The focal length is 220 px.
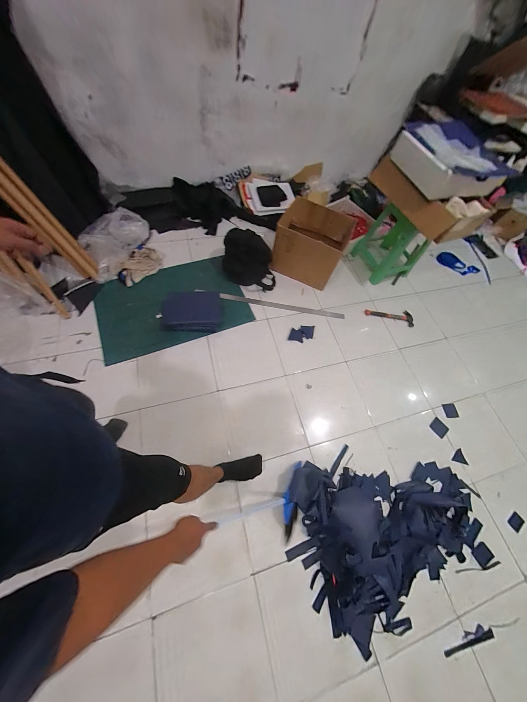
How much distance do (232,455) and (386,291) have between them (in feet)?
5.137

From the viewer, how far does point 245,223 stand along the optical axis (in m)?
1.754

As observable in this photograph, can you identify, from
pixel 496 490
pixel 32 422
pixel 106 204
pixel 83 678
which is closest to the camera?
pixel 32 422

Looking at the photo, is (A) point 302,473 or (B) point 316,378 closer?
(A) point 302,473

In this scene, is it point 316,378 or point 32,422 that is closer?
point 32,422

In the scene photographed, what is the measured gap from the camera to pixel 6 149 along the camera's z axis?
1.176m

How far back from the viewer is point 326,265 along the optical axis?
4.664ft

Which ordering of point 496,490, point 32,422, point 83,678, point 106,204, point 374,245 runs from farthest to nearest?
1. point 374,245
2. point 106,204
3. point 496,490
4. point 83,678
5. point 32,422

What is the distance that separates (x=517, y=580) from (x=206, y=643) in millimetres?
1343

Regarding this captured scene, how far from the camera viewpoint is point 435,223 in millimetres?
1219

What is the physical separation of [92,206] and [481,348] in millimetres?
3081

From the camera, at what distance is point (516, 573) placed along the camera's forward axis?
3.265 ft

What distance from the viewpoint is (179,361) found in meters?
1.294

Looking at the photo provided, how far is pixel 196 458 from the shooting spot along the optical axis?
44.25 inches

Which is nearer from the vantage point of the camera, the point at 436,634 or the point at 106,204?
the point at 436,634

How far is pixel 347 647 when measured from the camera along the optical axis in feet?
2.801

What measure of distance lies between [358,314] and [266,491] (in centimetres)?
121.9

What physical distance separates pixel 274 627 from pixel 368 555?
0.461 m

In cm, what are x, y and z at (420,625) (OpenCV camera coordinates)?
(63.0, 110.4, 90.1)

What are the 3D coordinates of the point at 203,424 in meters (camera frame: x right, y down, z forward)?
(-0.320, 0.392, 1.194)

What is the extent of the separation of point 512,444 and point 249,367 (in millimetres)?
1527

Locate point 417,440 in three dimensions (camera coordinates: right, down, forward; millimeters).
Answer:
(850, 493, 1235)

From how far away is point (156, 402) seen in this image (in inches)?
46.91
